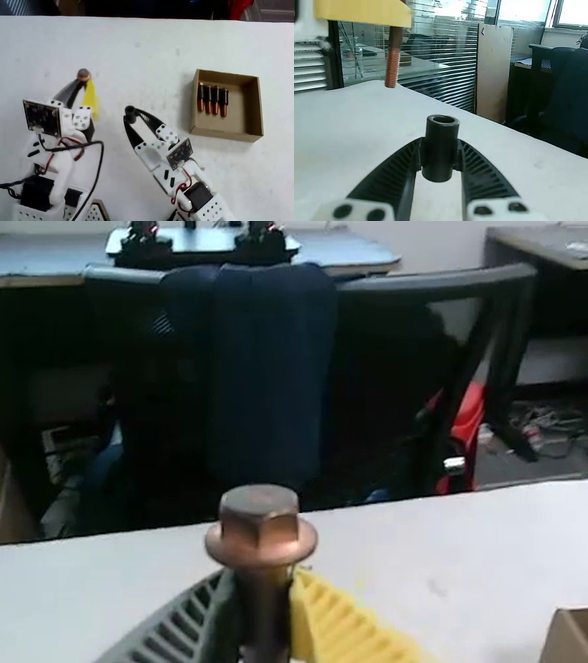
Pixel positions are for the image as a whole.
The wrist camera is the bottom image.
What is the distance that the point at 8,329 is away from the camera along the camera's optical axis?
1.777m

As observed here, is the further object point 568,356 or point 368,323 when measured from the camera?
point 568,356

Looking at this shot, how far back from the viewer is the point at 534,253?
2.166 metres

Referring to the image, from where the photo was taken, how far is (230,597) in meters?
0.110

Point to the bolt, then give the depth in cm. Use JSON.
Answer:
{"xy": [261, 600], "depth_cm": 11.3}

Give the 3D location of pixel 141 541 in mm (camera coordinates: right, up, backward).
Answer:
(-133, -87, -521)

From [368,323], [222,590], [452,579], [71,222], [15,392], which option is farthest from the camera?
[71,222]

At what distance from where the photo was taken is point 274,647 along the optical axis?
0.117 meters

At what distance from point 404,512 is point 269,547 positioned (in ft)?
1.512

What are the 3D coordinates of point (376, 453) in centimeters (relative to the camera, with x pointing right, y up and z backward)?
(10.9, -1.6, -78.4)

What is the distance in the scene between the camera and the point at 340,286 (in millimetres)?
558

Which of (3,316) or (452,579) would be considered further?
(3,316)

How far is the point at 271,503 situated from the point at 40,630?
38.4 centimetres

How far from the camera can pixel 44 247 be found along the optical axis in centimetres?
206.9

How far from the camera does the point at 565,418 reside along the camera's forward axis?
7.804 feet

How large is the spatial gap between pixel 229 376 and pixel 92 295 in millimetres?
185

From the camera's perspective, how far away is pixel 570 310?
2.333m

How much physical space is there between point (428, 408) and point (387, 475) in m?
0.111
